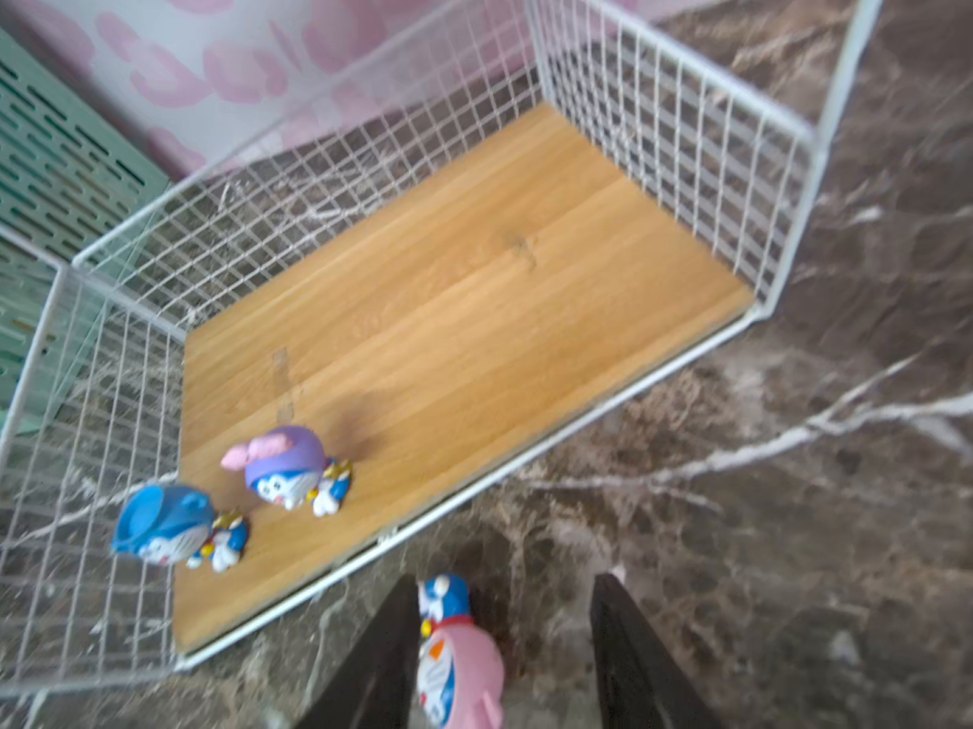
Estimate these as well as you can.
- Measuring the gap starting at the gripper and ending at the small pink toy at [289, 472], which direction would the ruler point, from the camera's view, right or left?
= left
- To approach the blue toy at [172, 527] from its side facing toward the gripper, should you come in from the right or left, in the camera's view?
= right
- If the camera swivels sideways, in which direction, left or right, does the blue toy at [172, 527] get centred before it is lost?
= left
